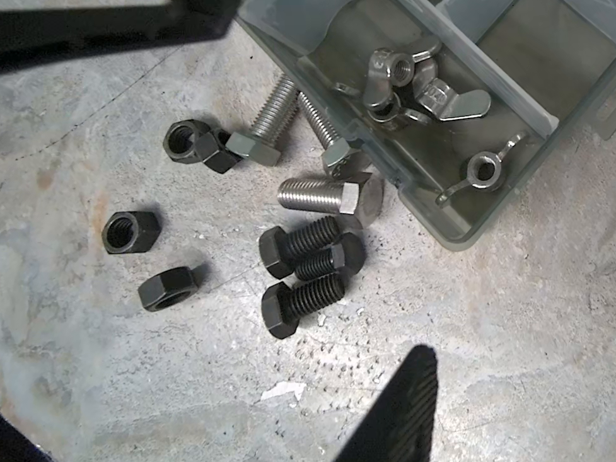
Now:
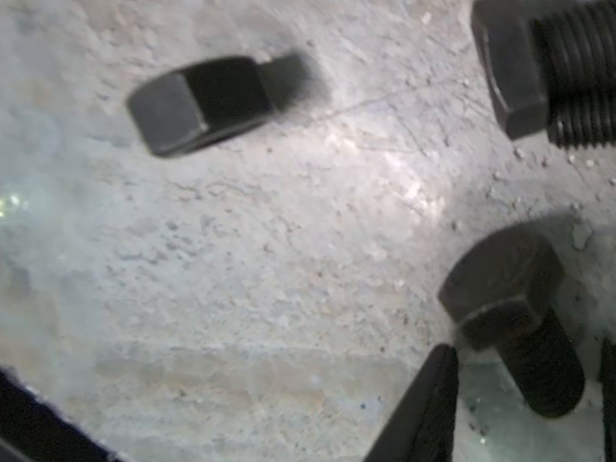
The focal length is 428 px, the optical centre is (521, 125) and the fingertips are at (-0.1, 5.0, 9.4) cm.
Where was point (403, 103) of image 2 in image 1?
[248, 275]
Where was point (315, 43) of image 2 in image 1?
[215, 257]
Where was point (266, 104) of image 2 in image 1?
[191, 284]
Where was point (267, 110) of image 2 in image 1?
[192, 286]
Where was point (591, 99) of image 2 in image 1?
[308, 259]
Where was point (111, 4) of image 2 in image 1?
[135, 256]
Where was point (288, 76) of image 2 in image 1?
[202, 272]
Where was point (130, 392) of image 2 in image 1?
[108, 452]
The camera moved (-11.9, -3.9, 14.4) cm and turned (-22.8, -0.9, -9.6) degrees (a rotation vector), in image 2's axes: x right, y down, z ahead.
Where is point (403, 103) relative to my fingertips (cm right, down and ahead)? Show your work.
Match in image 1: (248, 275)
Lens distortion: small
With the camera's turn undone = (248, 275) rotated by (22.8, 0.9, 9.6) degrees = (261, 55)
Parallax in x = 261 - 403 = -142 px
Pixels from centre = 261 - 521 = -260 px
Depth = (focal length × move right - pixels from centre × move ahead) / parallax = (428 × (-11.9) - (-260) × 14.4) / (-142) = (-5093.2 - (-3744)) / (-142) = -1349.2 / (-142) = 9.5 cm
Right of the camera = (x - centre x) × depth / focal length = (403 - 521) × 9.5 / 428 = -2.6 cm
Down from the camera = (y - centre y) × depth / focal length = (103 - 125) × 9.5 / 428 = -0.5 cm
Offset = (right, down, depth) - fingertips = (-2.6, -0.5, 9.5) - (-0.1, 5.0, 9.4) = (-2.5, -5.5, 0.1) cm
If I closed now, would that point be between the fingertips? no
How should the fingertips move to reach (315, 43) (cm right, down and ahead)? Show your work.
Match in image 1: (215, 257)
Lens distortion: small, but non-square pixels can throw off triangulation
Depth ≈ 8.9 cm
Right of the camera = (x - centre x) × depth / focal length = (315 - 521) × 8.9 / 428 = -4.3 cm
Down from the camera = (y - centre y) × depth / focal length = (43 - 125) × 8.9 / 428 = -1.7 cm
Offset = (right, down, depth) - fingertips = (-4.3, -1.7, 8.9) - (-0.1, 5.0, 9.4) = (-4.2, -6.7, -0.5) cm
If I closed now, would that point be between the fingertips? no
